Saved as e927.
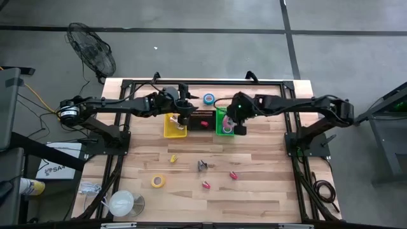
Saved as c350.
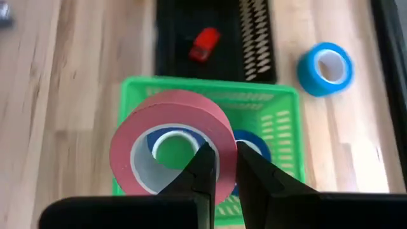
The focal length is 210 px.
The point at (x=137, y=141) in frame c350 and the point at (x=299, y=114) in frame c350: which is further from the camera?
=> The point at (x=299, y=114) in frame c350.
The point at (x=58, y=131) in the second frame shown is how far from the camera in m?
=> Approximately 0.195 meters.
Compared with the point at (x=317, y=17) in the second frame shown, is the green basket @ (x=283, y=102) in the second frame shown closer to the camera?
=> Yes.
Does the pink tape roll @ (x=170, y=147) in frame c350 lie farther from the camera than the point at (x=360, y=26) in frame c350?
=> No.
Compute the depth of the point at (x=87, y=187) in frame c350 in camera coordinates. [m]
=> Approximately 0.190 meters.
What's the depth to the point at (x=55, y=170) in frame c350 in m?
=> Approximately 0.188 meters.
